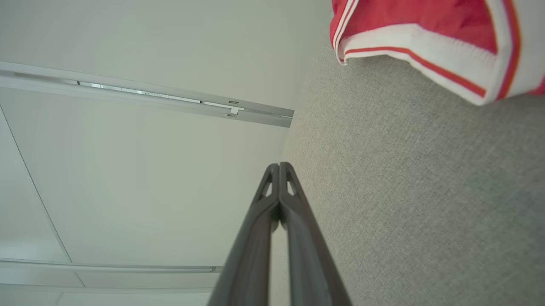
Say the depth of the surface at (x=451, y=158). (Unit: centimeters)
12.6
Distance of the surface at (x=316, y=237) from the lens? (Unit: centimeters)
6.3
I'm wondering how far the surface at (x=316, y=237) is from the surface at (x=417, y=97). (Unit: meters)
0.143
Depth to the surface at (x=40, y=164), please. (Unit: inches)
29.3
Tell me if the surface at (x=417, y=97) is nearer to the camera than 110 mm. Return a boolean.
false
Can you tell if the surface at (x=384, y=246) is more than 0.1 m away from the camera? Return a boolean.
true
